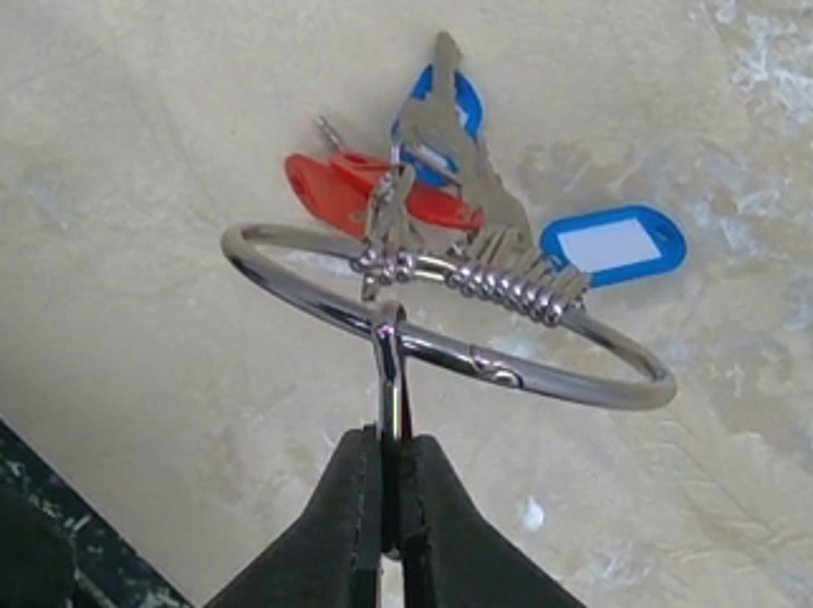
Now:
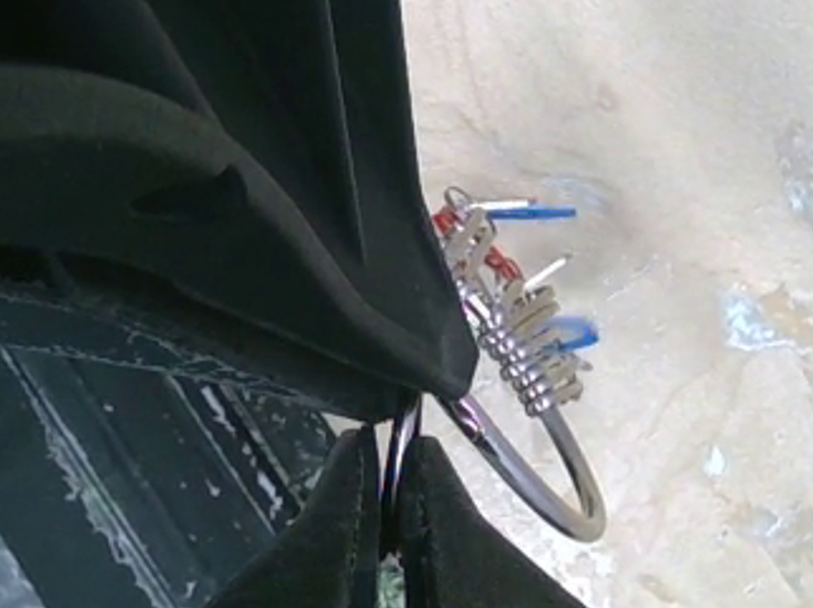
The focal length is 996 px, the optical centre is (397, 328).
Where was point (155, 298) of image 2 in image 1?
moved
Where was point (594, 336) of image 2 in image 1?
hidden
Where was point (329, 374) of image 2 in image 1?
moved
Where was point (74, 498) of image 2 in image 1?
out of view
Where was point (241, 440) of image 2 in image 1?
hidden
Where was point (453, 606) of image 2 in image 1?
on the gripper
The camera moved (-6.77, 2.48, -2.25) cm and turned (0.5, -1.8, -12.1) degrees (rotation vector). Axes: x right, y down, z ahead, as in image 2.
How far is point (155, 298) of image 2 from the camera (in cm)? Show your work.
In image 1: it moved, so can't triangulate
Depth by eye ≈ 9.8 cm
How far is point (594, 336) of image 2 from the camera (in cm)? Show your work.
In image 1: hidden, so can't triangulate
Depth by eye ≈ 33.4 cm
